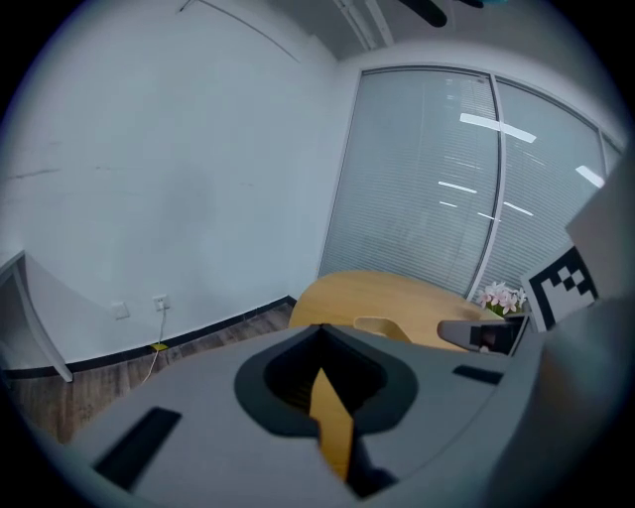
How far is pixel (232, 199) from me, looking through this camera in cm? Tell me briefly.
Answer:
Approximately 71.8 centimeters.
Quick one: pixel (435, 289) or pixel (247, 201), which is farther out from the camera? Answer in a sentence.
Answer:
Pixel (247, 201) is further.
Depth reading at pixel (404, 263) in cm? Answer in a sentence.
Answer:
Pixel (404, 263) sits about 84.6 centimeters away.
